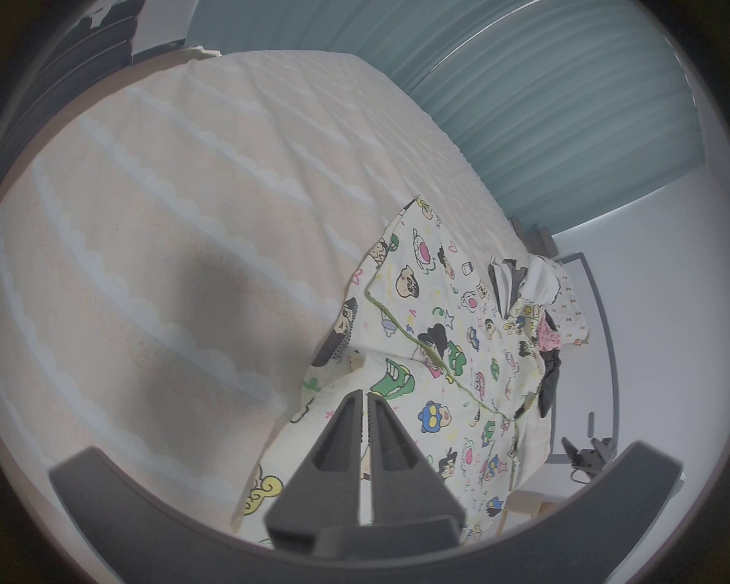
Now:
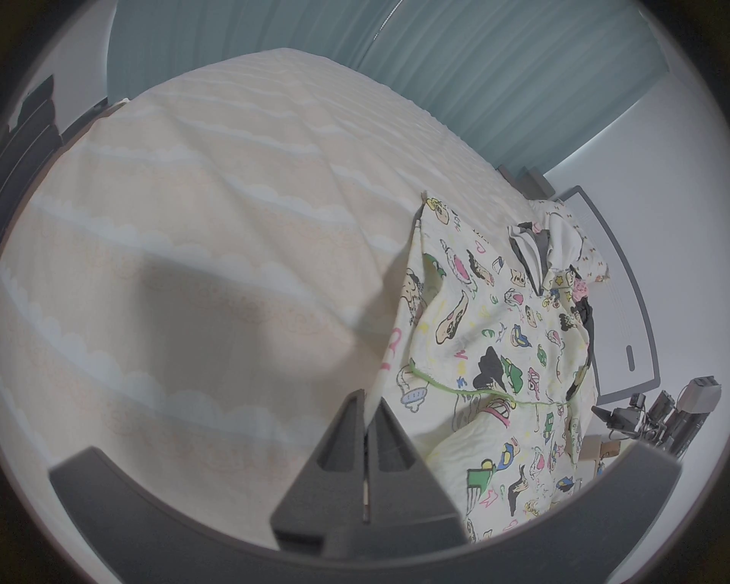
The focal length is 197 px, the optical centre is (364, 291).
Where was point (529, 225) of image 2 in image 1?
[513, 261]
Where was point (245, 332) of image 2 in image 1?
[265, 209]
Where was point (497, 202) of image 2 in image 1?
[491, 236]
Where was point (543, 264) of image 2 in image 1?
[513, 293]
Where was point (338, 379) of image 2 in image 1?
[306, 256]
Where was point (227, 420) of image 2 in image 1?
[230, 244]
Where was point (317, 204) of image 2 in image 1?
[332, 170]
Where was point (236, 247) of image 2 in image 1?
[277, 170]
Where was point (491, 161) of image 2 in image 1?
[505, 209]
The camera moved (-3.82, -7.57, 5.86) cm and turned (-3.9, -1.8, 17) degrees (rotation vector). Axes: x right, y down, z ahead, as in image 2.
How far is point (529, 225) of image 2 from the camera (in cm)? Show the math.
Same point in image 1: (513, 261)
Lens distortion: too large to triangulate
Estimated depth ≈ 44.9 cm
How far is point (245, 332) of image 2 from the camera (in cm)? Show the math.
Same point in image 1: (265, 209)
Lens distortion: too large to triangulate
Estimated depth ≈ 9.3 cm
